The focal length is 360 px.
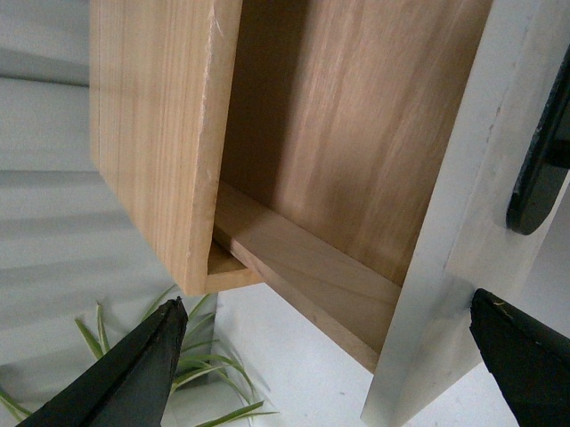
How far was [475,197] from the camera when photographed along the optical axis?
0.080 meters

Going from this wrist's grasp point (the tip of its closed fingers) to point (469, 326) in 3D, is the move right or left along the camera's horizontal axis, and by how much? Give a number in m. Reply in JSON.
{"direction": "right", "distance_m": 0.044}

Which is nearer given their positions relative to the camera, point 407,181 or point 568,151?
point 568,151

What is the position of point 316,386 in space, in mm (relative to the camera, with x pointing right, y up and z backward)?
(37, -199, -418)

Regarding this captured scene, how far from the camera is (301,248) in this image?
7.41 inches

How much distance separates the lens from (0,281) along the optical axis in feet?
1.329

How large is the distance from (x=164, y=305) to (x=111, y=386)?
0.096 ft

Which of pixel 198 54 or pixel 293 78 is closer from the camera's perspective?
pixel 198 54

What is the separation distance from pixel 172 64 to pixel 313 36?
0.272ft

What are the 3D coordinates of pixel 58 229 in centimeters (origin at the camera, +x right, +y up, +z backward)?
(-26.6, -1.3, -41.4)

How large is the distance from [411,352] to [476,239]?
3.3 cm

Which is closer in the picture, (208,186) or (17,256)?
(208,186)

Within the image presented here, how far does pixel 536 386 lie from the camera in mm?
78

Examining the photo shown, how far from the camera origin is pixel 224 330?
58.8 cm

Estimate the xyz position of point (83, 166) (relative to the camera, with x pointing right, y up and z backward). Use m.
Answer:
(-0.229, 0.059, -0.401)

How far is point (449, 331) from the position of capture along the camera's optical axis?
0.099 metres

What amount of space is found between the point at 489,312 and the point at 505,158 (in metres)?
0.039

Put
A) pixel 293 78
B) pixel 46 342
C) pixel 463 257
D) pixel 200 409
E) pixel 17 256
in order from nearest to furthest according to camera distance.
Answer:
1. pixel 463 257
2. pixel 293 78
3. pixel 17 256
4. pixel 46 342
5. pixel 200 409

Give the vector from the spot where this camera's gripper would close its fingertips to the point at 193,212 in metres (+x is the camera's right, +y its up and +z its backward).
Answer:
(-0.049, 0.024, -0.053)

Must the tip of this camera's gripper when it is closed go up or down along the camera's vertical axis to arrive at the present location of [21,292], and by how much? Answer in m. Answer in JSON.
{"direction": "down", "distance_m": 0.067}

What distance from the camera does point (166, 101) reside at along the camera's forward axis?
16.9 centimetres

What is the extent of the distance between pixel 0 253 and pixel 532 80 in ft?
1.584

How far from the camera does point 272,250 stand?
7.10 inches

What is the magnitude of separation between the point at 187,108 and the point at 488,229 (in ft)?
0.397

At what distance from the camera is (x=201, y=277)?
0.171 meters

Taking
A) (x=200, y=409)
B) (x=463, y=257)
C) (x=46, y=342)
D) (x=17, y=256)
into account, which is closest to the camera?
(x=463, y=257)

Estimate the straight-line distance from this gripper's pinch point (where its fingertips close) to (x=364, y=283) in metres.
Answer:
0.068
